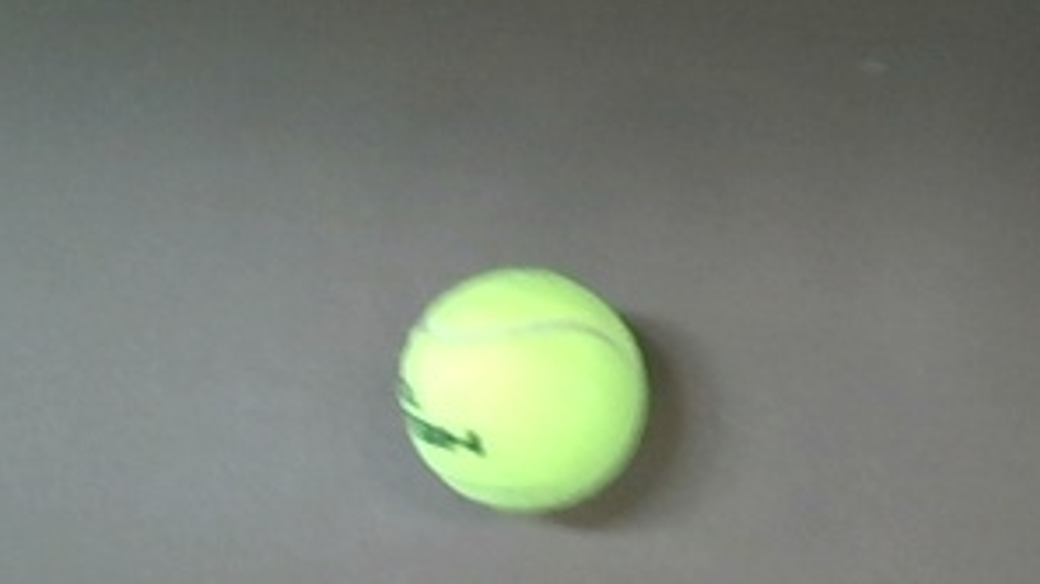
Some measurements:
What gripper opening do I need for the yellow-green tennis ball?
[A] 3.3 cm
[B] 13.4 cm
[C] 6.6 cm
Answer: C
Depth of the yellow-green tennis ball from the viewer?
[A] 68.2 cm
[B] 35.5 cm
[C] 131.0 cm
[D] 251.6 cm
Answer: B
